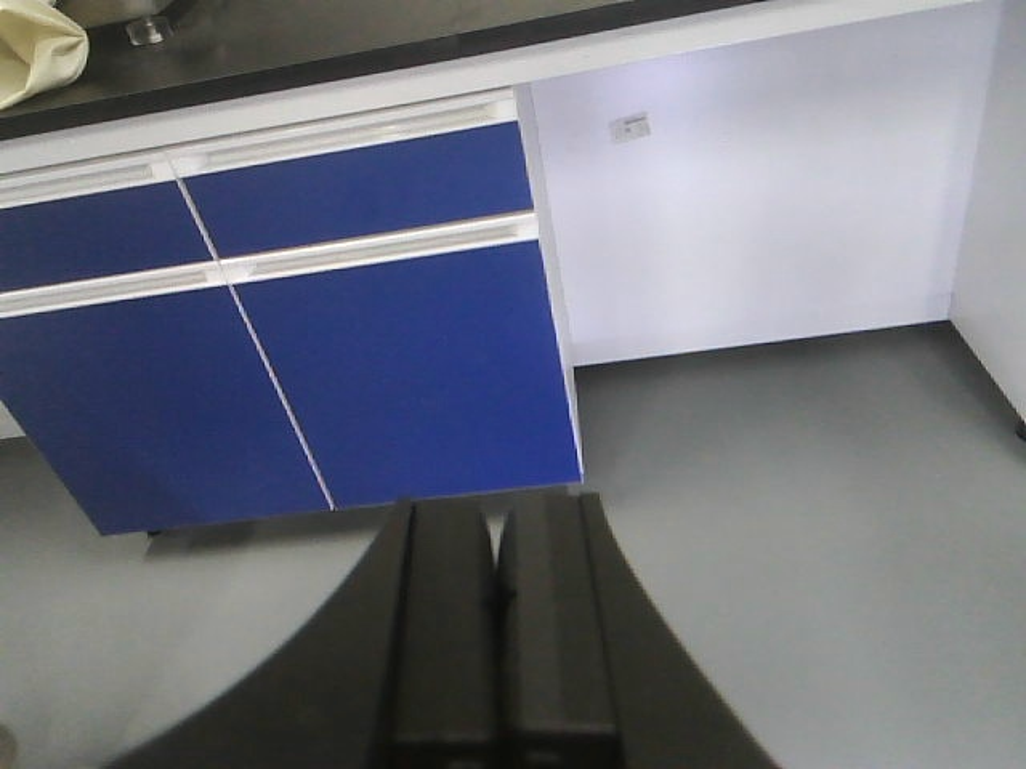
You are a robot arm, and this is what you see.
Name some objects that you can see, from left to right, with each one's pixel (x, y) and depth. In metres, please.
blue cabinet: [117, 231], 0.947 m
small metal object: [145, 31], 0.977 m
blue cabinet: [157, 412], 1.117 m
blue cabinet: [440, 374], 1.067 m
blue cabinet: [460, 175], 0.893 m
white wall outlet: [632, 127], 1.204 m

